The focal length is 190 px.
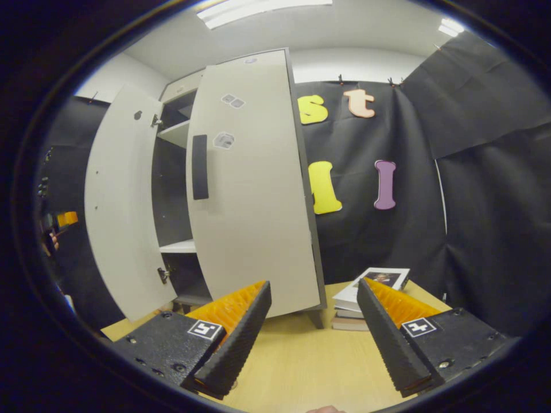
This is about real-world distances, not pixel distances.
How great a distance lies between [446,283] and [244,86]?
140.6 cm

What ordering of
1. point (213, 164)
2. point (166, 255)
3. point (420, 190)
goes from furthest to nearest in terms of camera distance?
point (420, 190), point (166, 255), point (213, 164)

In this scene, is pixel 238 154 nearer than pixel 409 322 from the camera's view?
No

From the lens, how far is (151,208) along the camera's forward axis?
50.6 centimetres

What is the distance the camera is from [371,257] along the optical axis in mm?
852

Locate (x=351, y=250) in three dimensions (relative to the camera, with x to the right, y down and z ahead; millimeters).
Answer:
(393, 267, 878)

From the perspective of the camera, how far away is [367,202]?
0.837 metres

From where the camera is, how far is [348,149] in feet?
2.808

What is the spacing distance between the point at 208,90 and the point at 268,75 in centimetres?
18.1

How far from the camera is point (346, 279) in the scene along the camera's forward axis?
898mm

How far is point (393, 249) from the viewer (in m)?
0.811

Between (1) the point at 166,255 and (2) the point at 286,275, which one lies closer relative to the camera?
(2) the point at 286,275

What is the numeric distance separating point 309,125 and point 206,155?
2.343 ft

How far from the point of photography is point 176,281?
54.3 centimetres

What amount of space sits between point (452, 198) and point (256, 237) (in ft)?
3.126

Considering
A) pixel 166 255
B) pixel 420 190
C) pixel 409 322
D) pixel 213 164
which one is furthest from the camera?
pixel 420 190

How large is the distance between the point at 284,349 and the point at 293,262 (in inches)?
11.79

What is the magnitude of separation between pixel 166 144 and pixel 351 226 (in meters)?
0.936

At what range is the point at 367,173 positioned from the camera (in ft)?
2.724

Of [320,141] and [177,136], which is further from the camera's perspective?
[320,141]

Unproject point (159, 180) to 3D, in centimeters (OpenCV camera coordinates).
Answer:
(-42.0, -10.5, 55.8)

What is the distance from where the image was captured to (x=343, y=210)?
0.860m

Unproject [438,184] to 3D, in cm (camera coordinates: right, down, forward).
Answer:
(85.6, -14.3, 69.3)
